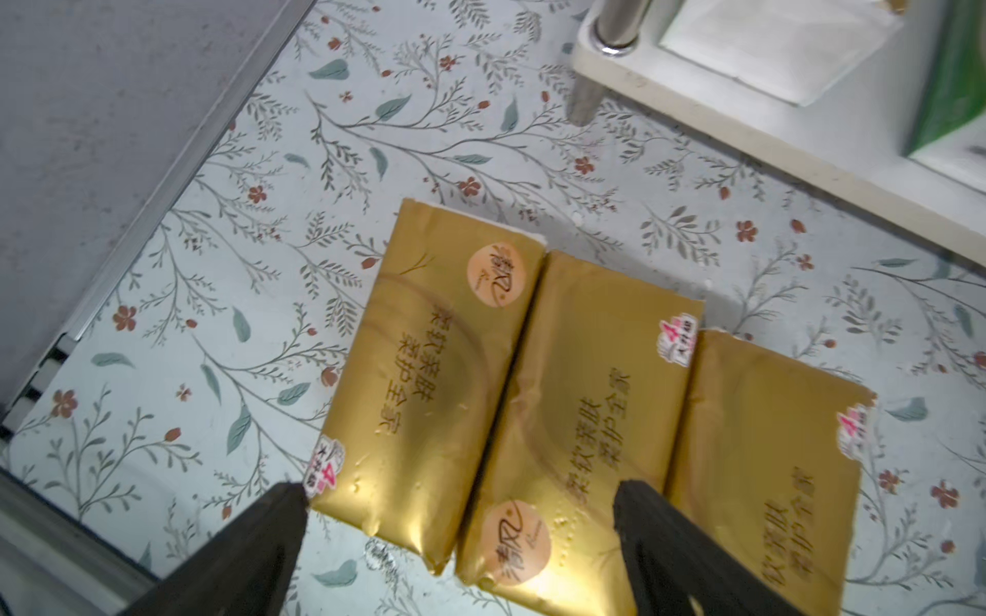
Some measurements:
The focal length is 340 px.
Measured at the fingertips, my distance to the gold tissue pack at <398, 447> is 3 inches.
